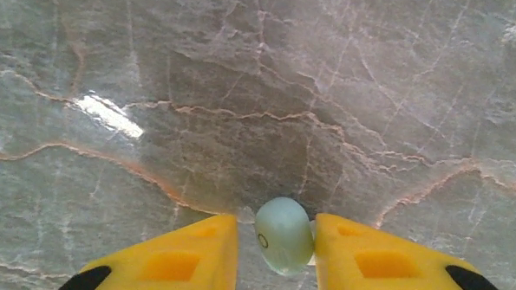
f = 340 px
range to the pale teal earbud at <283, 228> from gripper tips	0.2in
